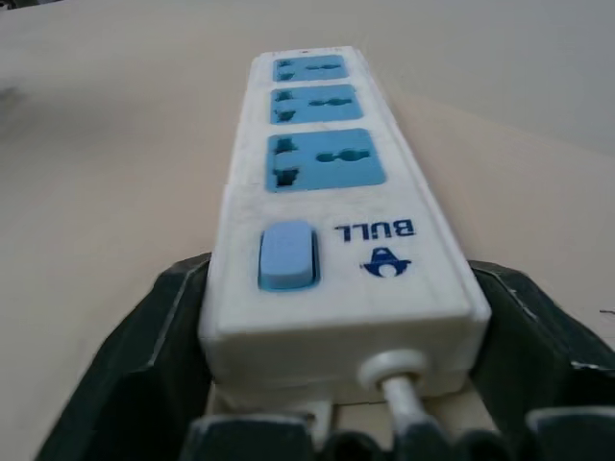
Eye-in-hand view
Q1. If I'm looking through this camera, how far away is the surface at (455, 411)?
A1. 0.086 m

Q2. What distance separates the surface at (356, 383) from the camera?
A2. 0.078 m

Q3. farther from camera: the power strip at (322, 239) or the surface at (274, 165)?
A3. The surface at (274, 165)

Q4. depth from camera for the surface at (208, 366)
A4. 0.072 m

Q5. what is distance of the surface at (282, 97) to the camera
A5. 0.146 m

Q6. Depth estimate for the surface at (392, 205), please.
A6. 0.089 m

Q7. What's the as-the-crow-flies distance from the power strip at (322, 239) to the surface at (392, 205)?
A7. 0.020 m

